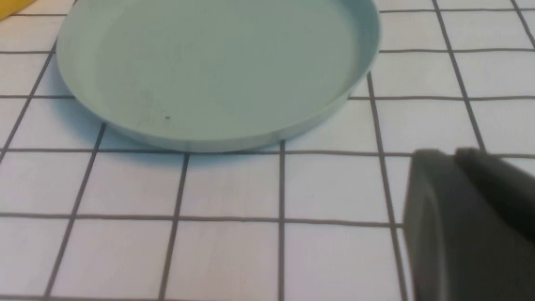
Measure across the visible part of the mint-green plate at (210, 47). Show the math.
True span ~ 19.5 cm
Edges: (57, 47), (378, 47)
Span in the image = 378 - 57 = 321 px
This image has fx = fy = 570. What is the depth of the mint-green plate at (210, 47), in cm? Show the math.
Distance = focal length * true span / span in the image = 570 * 19.5 / 321 = 34.6 cm
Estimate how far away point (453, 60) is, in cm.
35.1
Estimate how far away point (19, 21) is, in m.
0.409
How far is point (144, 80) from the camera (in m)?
0.349
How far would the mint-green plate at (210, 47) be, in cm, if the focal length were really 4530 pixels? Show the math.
Distance = focal length * true span / span in the image = 4530 * 19.5 / 321 = 275.2 cm
